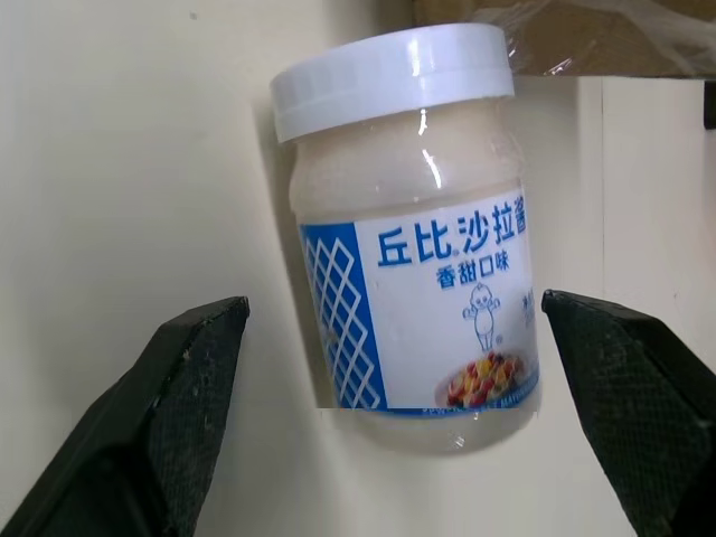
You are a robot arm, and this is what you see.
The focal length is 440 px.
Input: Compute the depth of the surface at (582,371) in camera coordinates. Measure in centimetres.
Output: I'd estimate 8.4 centimetres.
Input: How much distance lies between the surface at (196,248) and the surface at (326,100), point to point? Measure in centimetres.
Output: 4.5 centimetres or so.
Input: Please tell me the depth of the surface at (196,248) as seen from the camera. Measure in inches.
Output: 4.0 inches from the camera.
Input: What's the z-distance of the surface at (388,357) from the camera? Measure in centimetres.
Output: About 9.6 centimetres from the camera.
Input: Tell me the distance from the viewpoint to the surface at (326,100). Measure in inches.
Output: I'd say 3.4 inches.
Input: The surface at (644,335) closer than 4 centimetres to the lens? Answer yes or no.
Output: no
